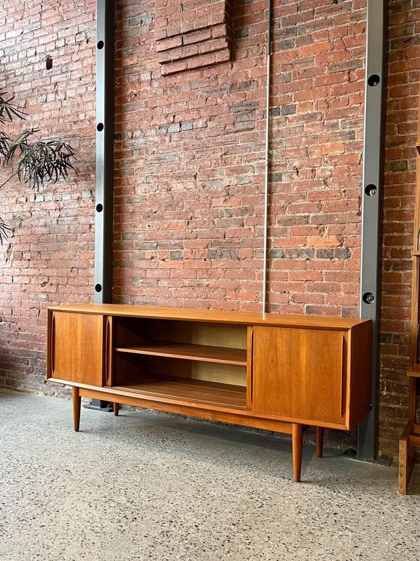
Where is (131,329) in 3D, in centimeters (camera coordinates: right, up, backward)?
(-60, -37, -360)

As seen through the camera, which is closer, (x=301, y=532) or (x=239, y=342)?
(x=301, y=532)

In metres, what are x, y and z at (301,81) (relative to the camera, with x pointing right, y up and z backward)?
(0.65, 1.41, -3.39)

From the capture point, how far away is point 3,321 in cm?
496

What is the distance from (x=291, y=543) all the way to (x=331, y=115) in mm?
2635

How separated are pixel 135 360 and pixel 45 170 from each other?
6.76ft

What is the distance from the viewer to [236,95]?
364 cm

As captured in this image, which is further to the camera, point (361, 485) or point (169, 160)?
point (169, 160)

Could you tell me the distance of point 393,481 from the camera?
110 inches

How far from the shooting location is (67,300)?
4.52 m

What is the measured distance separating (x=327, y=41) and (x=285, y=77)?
0.35 metres

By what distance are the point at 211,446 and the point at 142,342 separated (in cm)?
94

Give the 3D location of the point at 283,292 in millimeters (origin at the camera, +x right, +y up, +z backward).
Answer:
(532, -85, -3472)

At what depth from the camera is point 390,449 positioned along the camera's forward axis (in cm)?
311

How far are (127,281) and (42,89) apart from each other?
2.16 metres

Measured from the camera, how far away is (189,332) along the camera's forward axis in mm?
3783

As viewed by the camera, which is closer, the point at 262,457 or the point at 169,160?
the point at 262,457

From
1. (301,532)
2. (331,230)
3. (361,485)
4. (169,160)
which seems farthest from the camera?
(169,160)

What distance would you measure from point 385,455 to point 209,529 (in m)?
1.45

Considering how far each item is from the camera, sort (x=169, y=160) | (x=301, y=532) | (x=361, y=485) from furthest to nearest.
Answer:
(x=169, y=160), (x=361, y=485), (x=301, y=532)

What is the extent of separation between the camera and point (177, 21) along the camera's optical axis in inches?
148

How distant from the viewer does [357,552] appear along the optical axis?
6.82 ft

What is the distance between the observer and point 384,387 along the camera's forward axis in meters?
3.14
